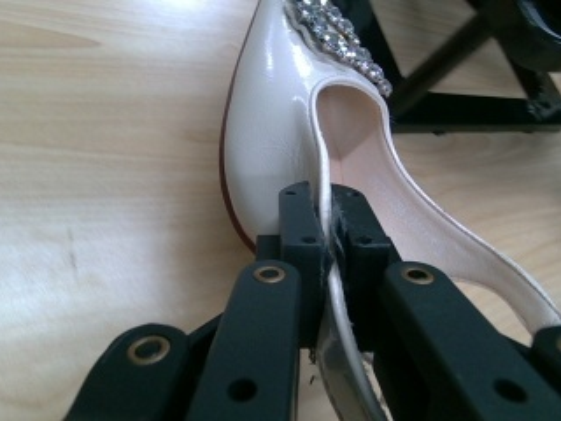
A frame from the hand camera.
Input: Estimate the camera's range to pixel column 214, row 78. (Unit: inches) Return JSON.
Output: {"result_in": 8.5}
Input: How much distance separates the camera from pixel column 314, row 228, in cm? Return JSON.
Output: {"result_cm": 8.7}
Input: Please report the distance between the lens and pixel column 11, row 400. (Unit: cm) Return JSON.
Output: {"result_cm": 12.8}
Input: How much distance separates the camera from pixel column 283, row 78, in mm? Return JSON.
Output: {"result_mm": 145}
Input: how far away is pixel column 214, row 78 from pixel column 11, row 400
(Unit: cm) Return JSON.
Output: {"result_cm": 17.3}
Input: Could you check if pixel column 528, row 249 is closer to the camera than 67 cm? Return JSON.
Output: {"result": true}
